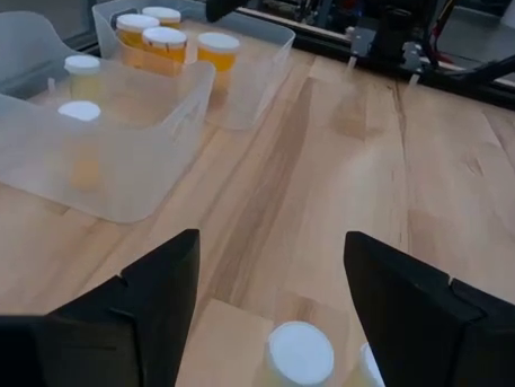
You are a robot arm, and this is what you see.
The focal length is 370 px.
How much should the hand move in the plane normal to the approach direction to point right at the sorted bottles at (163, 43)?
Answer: Go 9.1 cm left and 6.7 cm up.
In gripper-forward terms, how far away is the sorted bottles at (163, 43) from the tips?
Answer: I'd say 29.0 cm.
